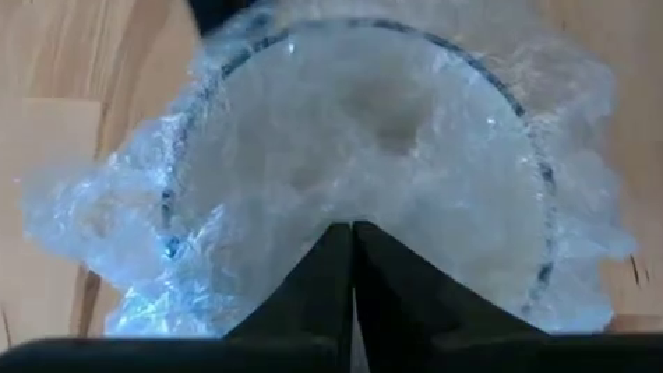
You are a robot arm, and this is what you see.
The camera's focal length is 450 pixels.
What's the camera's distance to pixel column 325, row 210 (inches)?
Around 4.5 inches.
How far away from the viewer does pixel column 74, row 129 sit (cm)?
18.6 centimetres, roughly.
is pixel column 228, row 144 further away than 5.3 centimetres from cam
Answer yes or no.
yes
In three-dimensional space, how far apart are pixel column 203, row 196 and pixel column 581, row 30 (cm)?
I get 20.3 centimetres.
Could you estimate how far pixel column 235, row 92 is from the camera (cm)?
The depth is 11.2 centimetres.
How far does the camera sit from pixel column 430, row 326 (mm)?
Roughly 62 millimetres from the viewpoint.
